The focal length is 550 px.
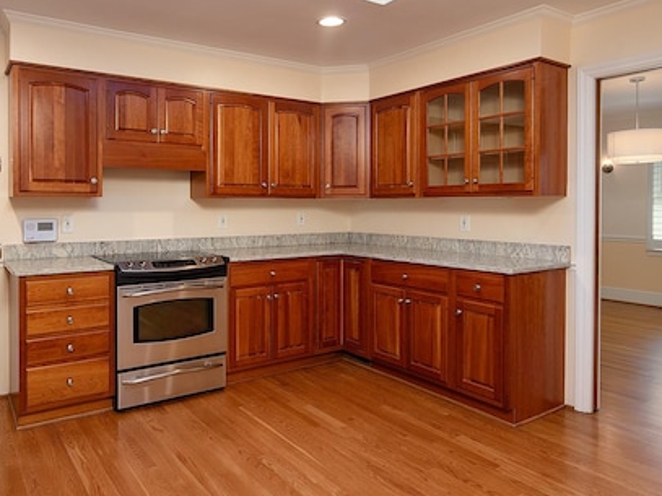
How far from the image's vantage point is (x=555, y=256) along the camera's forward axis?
12.3 feet

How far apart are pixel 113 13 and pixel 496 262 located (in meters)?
2.85

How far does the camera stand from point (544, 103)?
3524 mm

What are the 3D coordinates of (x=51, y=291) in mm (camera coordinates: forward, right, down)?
(3052, -1628, 255)

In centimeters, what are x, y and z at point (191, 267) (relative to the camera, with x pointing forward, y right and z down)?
(357, -93, 13)

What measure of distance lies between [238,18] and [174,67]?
685mm

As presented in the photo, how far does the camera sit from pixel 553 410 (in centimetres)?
364

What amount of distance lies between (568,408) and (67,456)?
303cm

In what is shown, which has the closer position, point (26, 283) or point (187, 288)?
point (26, 283)

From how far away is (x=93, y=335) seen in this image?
3222 millimetres

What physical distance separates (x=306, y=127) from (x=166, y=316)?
6.58 ft

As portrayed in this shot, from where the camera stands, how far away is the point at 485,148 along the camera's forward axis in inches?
150

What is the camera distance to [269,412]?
3.43 m

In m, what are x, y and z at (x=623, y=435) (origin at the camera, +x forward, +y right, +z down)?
(3.27, 1.63, 1.06)

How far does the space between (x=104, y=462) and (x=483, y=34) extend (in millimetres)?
3473

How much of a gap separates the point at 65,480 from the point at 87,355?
35.5 inches

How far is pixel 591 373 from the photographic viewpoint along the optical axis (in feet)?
11.9

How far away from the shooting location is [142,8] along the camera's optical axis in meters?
3.22

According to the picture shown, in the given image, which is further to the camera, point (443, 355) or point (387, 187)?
point (387, 187)

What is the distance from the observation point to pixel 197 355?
367 cm

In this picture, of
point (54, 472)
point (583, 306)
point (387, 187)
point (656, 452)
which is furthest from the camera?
point (387, 187)

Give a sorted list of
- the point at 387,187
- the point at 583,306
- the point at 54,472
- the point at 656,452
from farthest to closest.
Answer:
the point at 387,187, the point at 583,306, the point at 656,452, the point at 54,472

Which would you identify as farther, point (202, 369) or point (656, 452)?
point (202, 369)
